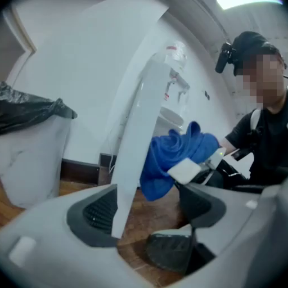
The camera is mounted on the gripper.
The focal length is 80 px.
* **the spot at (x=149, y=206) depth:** 331 millimeters
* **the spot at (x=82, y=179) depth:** 316 millimeters
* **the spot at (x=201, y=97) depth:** 1110 millimeters
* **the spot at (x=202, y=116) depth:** 1159 millimeters
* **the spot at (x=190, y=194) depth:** 63 millimeters
